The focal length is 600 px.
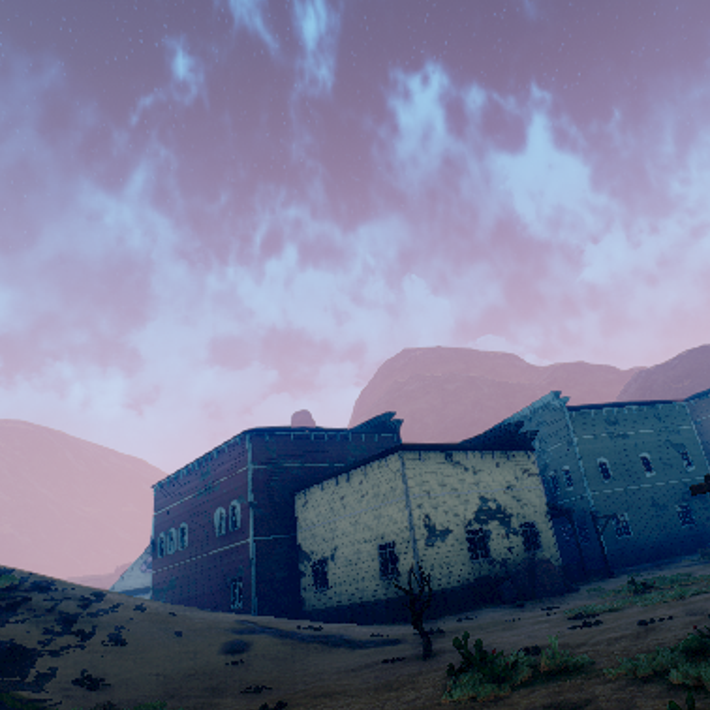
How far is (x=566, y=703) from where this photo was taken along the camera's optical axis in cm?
764

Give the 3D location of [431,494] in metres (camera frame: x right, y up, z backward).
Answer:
(3.83, -6.51, -30.07)

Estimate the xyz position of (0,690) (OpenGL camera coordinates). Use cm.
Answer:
(-700, -656, -1401)

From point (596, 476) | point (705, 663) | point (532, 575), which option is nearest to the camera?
point (705, 663)

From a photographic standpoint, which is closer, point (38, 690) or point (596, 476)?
point (38, 690)

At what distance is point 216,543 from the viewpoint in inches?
1589

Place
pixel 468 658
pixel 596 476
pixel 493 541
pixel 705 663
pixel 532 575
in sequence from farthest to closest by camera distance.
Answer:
1. pixel 596 476
2. pixel 493 541
3. pixel 532 575
4. pixel 468 658
5. pixel 705 663

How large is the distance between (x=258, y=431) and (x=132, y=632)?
65.2 feet

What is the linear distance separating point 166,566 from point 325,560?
57.6 ft

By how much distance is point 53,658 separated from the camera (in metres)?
16.9

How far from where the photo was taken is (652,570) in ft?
110

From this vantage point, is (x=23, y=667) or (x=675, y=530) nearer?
(x=23, y=667)

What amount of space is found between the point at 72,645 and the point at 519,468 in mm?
23421

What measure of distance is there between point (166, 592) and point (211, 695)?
3449 cm

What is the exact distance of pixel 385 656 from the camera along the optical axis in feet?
51.8

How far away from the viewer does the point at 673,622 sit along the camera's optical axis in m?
12.3

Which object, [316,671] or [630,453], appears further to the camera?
[630,453]

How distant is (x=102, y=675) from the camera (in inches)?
638

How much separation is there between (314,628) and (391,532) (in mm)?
9603

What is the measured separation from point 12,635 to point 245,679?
22.1ft

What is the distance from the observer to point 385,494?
30529 millimetres

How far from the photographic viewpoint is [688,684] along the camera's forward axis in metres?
7.38

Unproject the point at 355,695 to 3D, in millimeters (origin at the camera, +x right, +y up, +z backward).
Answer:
(105, -5694, -11331)
